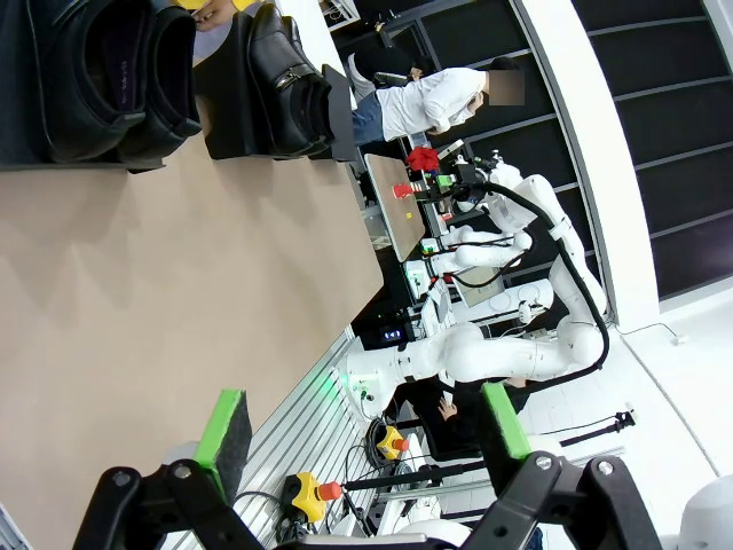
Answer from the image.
- Camera distance of the surface at (519,28)? Round it.
- 3.7 m
- Tell me how far into the scene the surface at (698,299) sits, measured from the camera. Round it.
- 3.5 m
- Please identify which of the surface at (243,76) and the surface at (359,505) is nearest the camera.
- the surface at (243,76)
- Does the surface at (591,143) appear closer to the camera than the surface at (225,356) in this picture? Write 1 for yes and 0 for no.
- 0
- What is the direct line distance between the surface at (698,299) and the surface at (519,28)? Round it.
- 3.5 m
- In this picture, how far from the camera is the surface at (698,293)? Round it.
- 3.5 m
- How far is the surface at (225,356) away from the surface at (591,143)? Round it.
- 4.2 m
